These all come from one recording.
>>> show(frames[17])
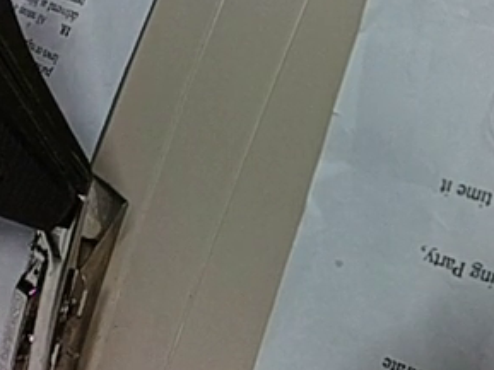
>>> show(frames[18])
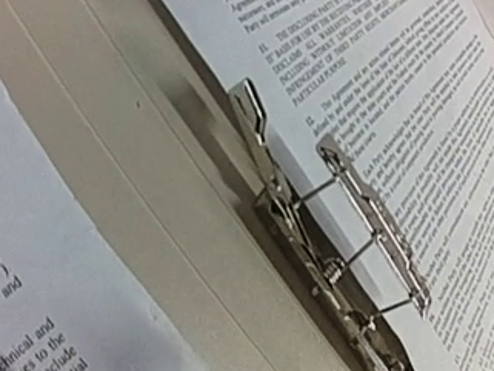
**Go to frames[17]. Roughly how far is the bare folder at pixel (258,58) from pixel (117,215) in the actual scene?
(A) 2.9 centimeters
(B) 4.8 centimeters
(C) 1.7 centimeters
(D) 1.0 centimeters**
B

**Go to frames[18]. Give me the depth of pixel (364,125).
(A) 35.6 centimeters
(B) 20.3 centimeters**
B

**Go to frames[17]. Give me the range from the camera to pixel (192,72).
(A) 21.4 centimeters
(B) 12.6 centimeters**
B

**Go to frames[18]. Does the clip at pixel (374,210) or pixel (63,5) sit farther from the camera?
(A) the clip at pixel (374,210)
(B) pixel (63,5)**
A

